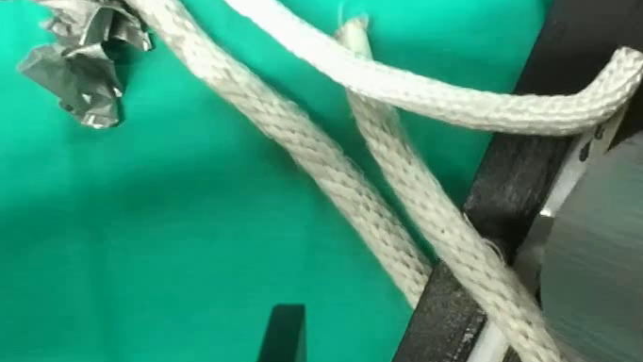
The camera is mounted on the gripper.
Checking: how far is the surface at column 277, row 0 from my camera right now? 0.32 metres
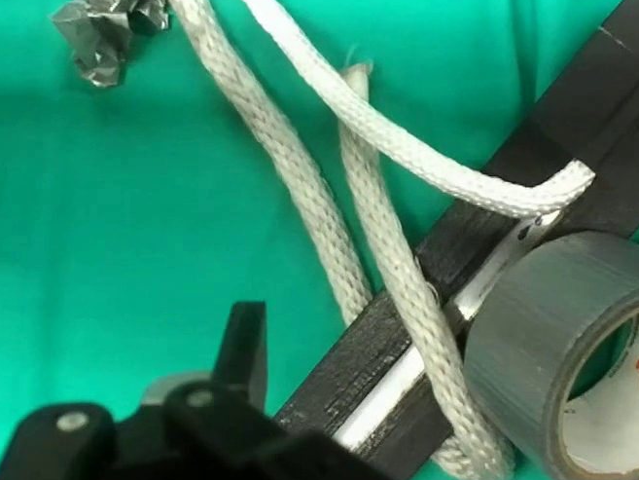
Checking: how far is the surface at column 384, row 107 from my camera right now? 0.35 metres
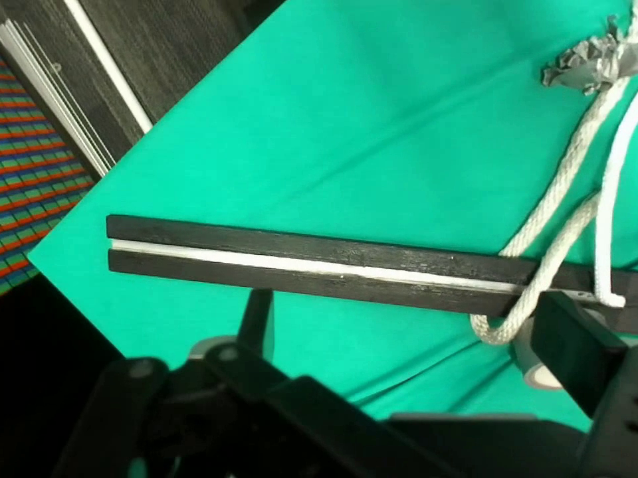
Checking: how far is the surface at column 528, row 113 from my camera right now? 0.51 metres
